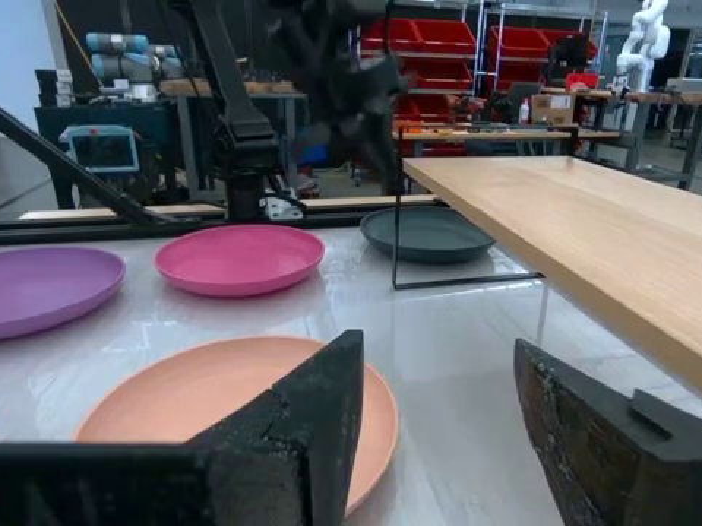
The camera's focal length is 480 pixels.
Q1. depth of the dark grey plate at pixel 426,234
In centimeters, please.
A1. ~68 cm

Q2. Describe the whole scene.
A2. Several round plates in different colours sit on a shiny, light tabletop, with a light wooden board on the right and dark gripper fingers in the foreground. Black robot arm parts rise behind the plates. The background looks like a workshop or lab, with red bins on shelves and a white robot arm.

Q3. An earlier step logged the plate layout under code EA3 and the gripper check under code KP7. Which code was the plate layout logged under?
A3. The plate layout was logged under code EA3.

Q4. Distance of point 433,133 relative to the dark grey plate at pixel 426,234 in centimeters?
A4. ~236 cm

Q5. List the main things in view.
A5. Plates, wooden board, gripper fingers, robot arms, red bins, shelves, workbenches

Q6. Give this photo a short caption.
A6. Colourful plates on a robot's worktable

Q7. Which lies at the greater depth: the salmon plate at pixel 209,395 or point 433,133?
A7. point 433,133

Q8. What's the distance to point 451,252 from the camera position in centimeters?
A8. ~58 cm

